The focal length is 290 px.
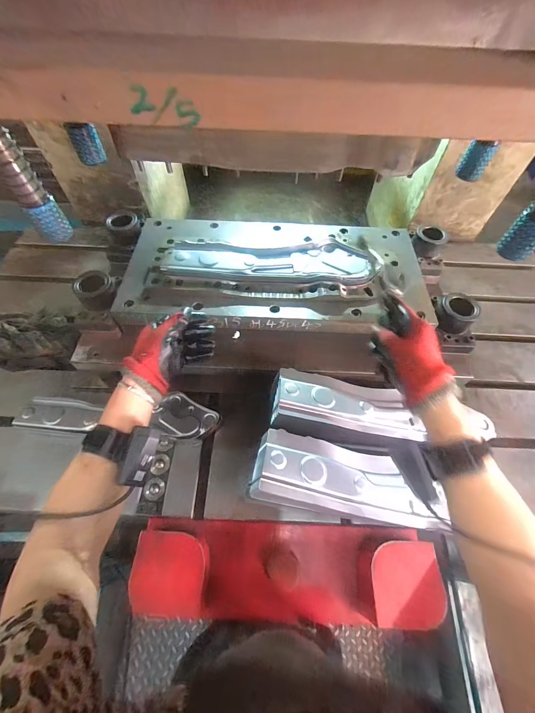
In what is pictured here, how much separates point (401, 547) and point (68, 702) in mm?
505

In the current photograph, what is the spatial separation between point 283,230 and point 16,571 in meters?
0.715

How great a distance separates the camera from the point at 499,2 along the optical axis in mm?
233

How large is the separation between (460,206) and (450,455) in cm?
93.3

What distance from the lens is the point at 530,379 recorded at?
769mm

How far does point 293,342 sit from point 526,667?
1.685ft

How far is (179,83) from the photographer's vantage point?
225 millimetres

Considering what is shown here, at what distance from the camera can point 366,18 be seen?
25.5cm

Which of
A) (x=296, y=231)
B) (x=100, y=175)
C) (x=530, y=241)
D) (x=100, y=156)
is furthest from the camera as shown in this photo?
(x=100, y=175)

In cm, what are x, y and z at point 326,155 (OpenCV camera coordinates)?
(8.3, -28.4, 41.5)

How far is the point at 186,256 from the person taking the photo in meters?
0.592

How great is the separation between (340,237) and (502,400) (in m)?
0.564

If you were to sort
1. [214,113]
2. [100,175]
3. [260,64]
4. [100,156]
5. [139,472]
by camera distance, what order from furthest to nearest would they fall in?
[100,175]
[100,156]
[139,472]
[260,64]
[214,113]

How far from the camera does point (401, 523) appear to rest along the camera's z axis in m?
0.435

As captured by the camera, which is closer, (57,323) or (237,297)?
(237,297)

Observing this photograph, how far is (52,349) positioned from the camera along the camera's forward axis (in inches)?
29.55

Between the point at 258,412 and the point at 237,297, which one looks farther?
the point at 258,412

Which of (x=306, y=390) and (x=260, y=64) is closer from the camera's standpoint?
(x=260, y=64)

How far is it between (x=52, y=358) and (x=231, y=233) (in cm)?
56.0

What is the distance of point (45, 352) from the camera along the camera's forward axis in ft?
2.433

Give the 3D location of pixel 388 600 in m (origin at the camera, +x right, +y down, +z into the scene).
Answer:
(0.199, 0.403, 0.484)

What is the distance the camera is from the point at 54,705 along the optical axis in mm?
184

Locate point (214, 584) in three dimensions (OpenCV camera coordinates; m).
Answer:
(-0.094, 0.404, 0.519)
